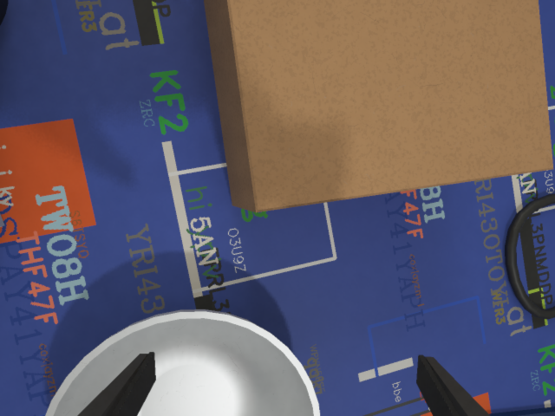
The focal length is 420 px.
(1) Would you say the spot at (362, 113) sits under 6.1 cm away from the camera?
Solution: no
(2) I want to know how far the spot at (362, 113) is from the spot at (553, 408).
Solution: It's about 26 cm.
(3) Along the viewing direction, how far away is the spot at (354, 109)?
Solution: Around 15 cm.
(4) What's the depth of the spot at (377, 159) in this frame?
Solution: Its depth is about 15 cm.
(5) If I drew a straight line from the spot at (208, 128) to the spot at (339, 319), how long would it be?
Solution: They're about 13 cm apart.
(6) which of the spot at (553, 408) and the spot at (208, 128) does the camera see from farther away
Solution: It would be the spot at (553, 408).
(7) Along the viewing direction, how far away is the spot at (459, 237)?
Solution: Close to 26 cm.
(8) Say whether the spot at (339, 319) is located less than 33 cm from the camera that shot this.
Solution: yes
